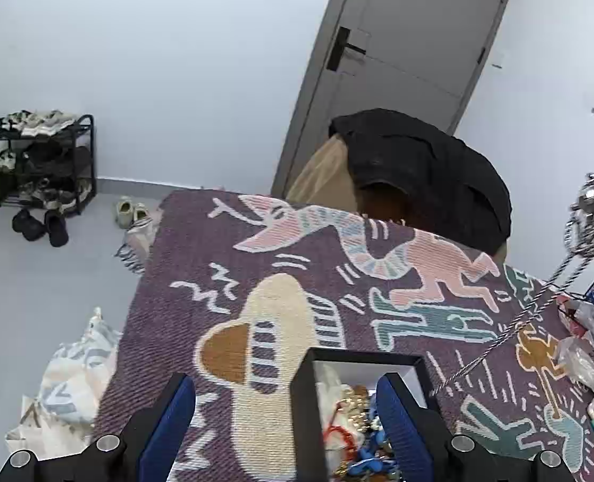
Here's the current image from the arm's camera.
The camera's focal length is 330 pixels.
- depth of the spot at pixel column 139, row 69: 4.3 feet.
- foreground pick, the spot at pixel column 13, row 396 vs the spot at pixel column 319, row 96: The spot at pixel column 13, row 396.
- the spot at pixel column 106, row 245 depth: 4.4 feet.
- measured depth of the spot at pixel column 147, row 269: 1.0 feet.
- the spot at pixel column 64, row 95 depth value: 4.2 feet.
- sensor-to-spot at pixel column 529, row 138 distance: 3.7 feet.
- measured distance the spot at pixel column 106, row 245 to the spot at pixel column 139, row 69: 2.9 feet.
